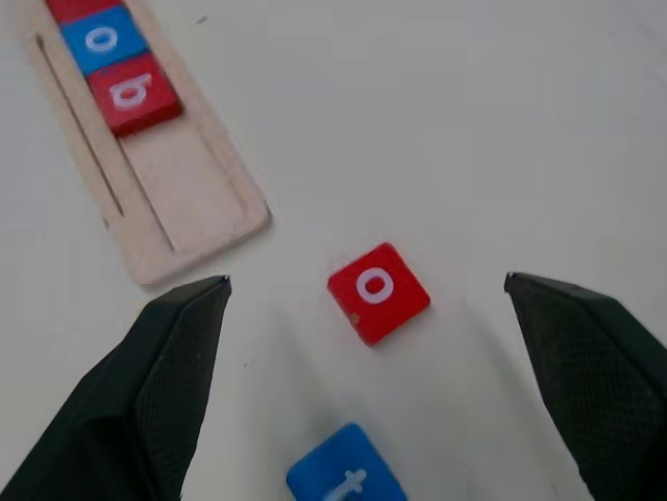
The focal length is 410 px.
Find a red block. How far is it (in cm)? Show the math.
Location: (378, 292)
Endpoints: (355, 261), (400, 325)
Size in the image = √((400 - 355)² + (325 - 261)²) = 78 px
Physical size ≈ 3.2 cm
Distance = focal length · physical size / size in the image = 410 · 3.2 / 78 = 16.8 cm
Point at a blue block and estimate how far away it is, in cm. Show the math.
Location: (102, 39)
Endpoints: (71, 51), (134, 26)
Size in the image = √((134 - 71)² + (51 - 26)²) = 68 px
Physical size ≈ 3.3 cm
Distance = focal length · physical size / size in the image = 410 · 3.3 / 68 = 19.9 cm
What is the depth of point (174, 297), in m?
0.08
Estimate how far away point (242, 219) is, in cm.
19.2
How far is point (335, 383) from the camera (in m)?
0.17
